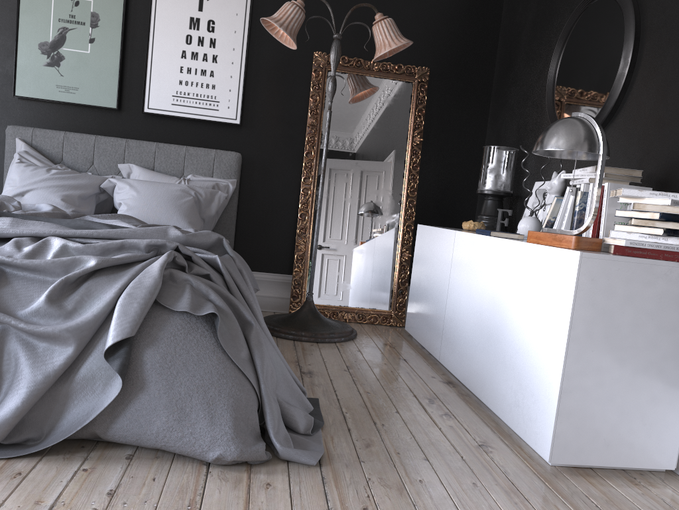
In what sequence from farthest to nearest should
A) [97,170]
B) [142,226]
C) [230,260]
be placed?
[97,170] > [142,226] > [230,260]

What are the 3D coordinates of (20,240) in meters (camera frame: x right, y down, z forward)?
(-1.32, -0.11, 2.42)

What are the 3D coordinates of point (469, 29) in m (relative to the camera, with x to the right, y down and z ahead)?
(1.10, -2.02, 5.01)

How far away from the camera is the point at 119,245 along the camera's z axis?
7.83 ft

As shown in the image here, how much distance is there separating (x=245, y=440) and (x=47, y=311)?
85cm

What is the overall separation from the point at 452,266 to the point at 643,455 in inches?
63.0

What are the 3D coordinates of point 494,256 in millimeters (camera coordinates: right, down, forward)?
(802, -52, 3044)

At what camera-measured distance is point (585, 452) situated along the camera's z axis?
2.34 m

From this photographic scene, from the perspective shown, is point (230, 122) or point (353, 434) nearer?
point (353, 434)

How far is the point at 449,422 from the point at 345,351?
1255 mm

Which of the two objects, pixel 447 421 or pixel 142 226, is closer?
pixel 447 421

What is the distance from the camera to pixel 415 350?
13.7 ft

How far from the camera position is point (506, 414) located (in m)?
2.73

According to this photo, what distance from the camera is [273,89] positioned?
4857mm

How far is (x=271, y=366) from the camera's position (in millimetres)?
2383

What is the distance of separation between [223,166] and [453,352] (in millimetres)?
2399

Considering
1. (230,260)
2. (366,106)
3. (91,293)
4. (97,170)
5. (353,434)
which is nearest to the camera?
(91,293)

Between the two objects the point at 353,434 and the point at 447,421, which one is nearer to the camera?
the point at 353,434

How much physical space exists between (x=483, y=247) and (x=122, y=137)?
311 cm

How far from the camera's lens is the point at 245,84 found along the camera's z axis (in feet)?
15.6

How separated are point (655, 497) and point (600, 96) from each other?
2170 millimetres

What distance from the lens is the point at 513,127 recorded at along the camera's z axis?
15.0 feet

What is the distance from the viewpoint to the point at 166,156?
15.3 ft
